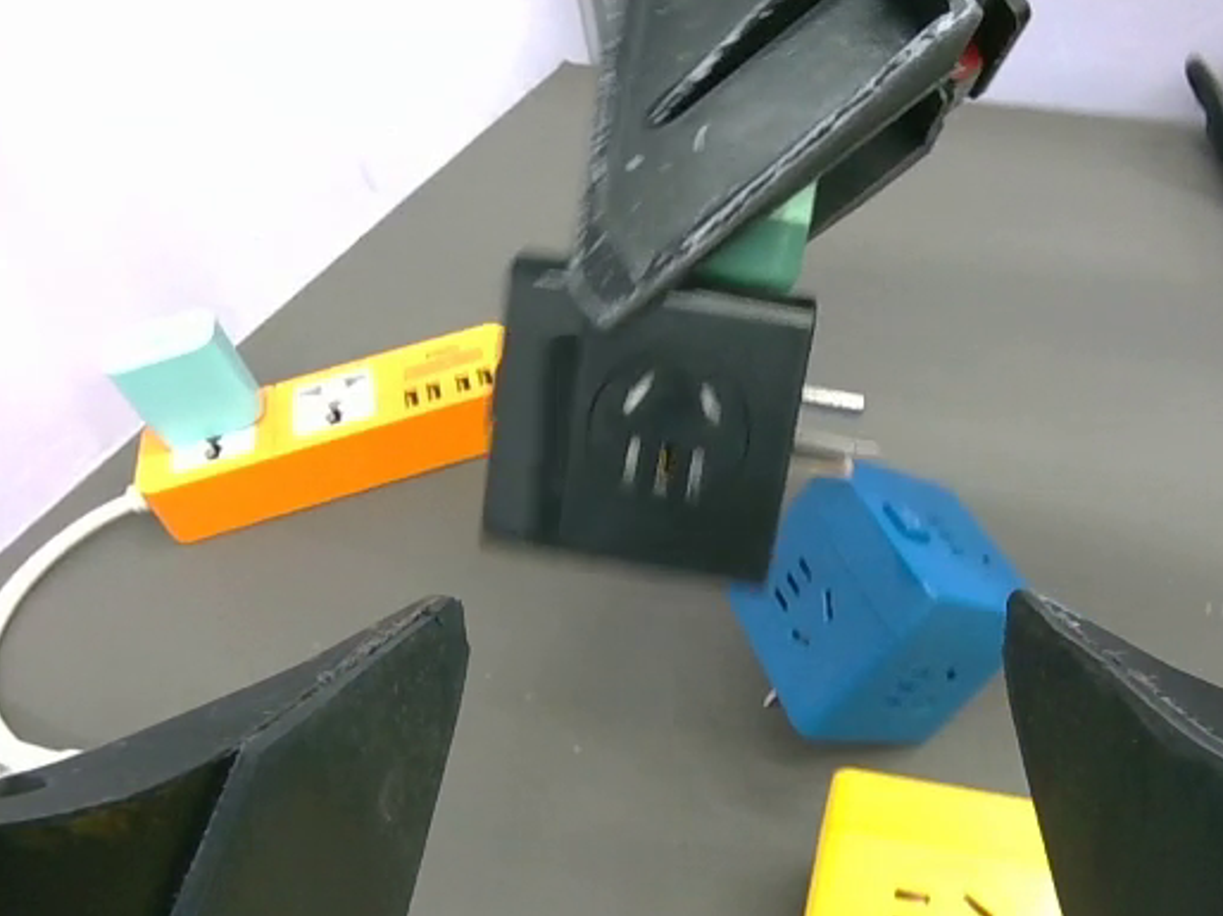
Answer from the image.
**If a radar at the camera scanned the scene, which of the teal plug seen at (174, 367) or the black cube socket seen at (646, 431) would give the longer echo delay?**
the teal plug

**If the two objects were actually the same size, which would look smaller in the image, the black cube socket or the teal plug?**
the teal plug

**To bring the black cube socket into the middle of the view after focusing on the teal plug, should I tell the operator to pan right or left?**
right

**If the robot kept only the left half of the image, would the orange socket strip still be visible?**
yes

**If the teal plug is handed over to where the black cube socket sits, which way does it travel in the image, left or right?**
right

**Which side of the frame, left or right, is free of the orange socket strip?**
right

